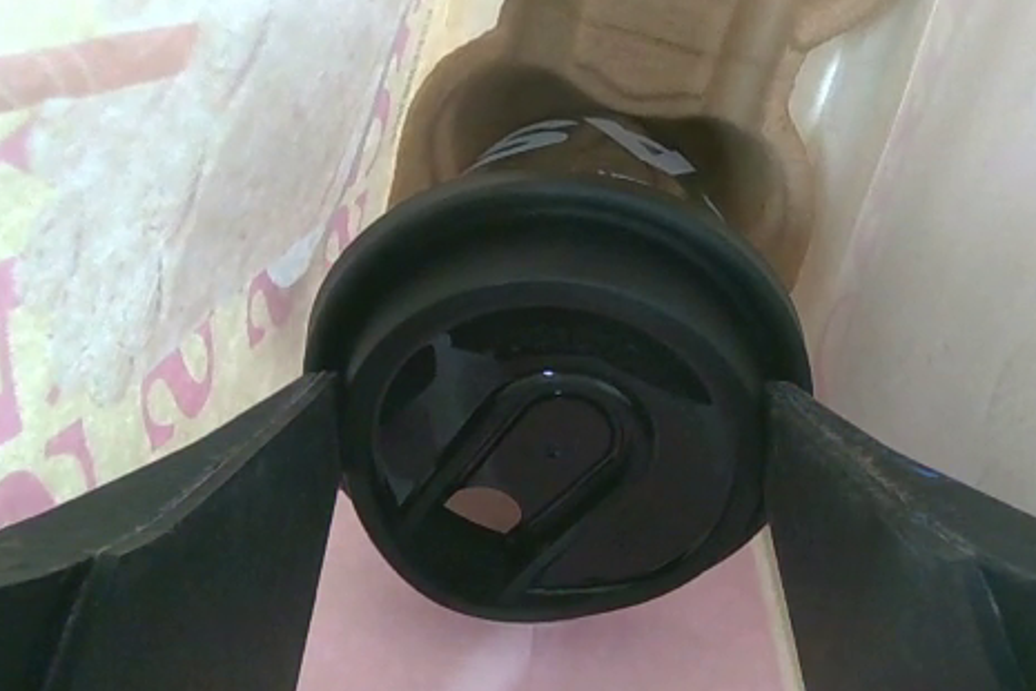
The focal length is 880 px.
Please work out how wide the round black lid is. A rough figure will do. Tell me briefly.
8 cm
